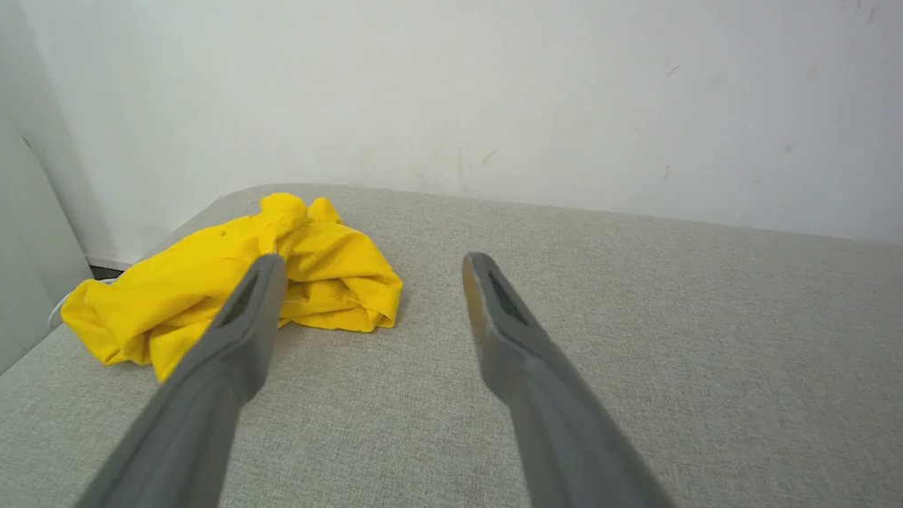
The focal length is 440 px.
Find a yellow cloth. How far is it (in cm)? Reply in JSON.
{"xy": [139, 317], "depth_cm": 25.7}
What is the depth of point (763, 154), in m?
0.54
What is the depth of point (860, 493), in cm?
19.3
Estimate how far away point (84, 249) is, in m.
1.01
